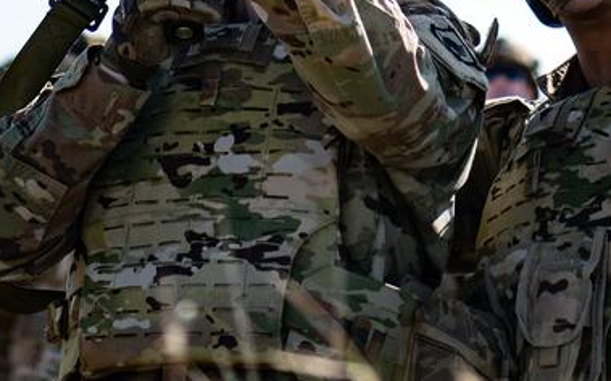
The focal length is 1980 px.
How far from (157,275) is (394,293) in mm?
460

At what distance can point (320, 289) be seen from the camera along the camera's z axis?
12.3 feet

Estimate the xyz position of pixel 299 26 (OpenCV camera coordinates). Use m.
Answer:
(-0.01, -0.31, 3.69)

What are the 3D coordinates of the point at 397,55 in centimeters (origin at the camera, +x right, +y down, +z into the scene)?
(18, -26, 376)

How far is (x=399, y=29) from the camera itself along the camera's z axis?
3788 millimetres

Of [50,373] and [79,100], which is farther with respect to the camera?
[50,373]

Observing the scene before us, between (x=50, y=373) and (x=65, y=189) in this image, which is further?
(x=50, y=373)

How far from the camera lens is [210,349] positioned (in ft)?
12.2

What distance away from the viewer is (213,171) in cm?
391

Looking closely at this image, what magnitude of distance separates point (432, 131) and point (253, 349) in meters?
0.56

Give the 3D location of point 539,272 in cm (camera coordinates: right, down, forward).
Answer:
(47, 16, 395)

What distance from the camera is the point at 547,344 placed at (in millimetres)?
3838

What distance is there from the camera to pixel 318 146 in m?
3.88

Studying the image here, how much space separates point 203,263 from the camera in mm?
3807

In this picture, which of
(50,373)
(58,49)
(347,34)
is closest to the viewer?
(347,34)

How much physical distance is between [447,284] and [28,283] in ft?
2.97

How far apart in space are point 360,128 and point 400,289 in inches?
12.8

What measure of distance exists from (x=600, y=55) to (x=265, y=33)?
2.75 feet

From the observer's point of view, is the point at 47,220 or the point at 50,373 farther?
the point at 50,373

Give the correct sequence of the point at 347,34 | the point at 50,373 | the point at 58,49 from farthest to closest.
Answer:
1. the point at 50,373
2. the point at 58,49
3. the point at 347,34

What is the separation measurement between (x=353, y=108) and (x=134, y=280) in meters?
0.55

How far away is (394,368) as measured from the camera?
12.2 feet

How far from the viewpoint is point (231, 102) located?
3.99 metres
